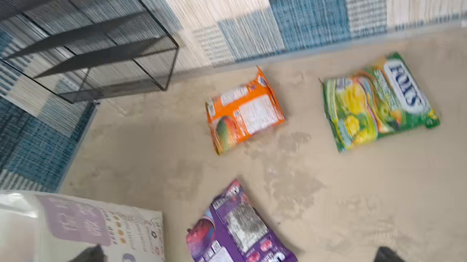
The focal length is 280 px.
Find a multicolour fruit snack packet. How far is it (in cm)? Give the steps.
Position in the image: (378, 105)
Edges: (365, 68), (388, 134)
Size in pixels = sqrt((388 - 365)^2 + (134 - 68)^2) = 70 px
True size ≈ 11.1 cm
Depth = focal length * true size / size in pixels = 280 * 11.1 / 70 = 44.4 cm
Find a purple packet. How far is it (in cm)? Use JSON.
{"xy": [240, 255], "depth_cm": 39.8}
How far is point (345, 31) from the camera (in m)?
0.577
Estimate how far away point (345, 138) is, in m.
0.438
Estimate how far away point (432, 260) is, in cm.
33.3
